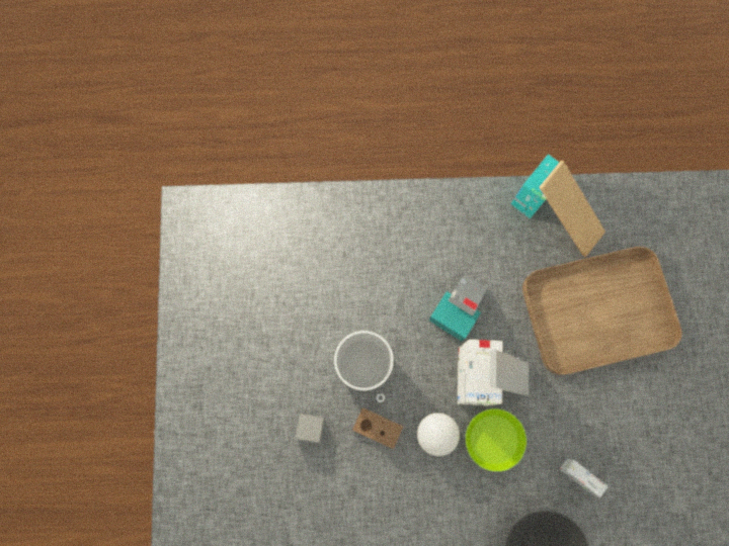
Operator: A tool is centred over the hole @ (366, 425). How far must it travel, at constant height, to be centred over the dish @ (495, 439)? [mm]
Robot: 211 millimeters.
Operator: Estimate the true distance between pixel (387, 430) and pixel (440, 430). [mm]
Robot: 97 millimeters.
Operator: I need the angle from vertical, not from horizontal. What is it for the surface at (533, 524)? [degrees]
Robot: 41 deg.
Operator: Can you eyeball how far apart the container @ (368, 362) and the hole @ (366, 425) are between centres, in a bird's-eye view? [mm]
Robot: 100 millimeters.
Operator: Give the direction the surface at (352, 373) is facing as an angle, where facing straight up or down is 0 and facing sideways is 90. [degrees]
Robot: 0 deg.
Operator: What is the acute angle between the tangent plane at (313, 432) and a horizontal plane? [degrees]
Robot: 0 deg.
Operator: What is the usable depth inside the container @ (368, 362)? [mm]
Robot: 89 millimeters.
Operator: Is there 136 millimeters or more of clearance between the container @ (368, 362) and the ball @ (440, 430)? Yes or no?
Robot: No.
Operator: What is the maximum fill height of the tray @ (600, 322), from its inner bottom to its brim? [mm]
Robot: 21 millimeters.
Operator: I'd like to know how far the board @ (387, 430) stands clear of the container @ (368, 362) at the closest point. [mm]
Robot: 28 millimeters.
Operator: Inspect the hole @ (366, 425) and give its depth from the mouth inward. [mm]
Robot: 11 millimeters.
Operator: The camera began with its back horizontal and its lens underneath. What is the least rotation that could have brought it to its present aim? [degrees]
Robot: 12 deg.
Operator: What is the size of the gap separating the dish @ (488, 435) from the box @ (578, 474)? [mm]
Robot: 65 millimeters.
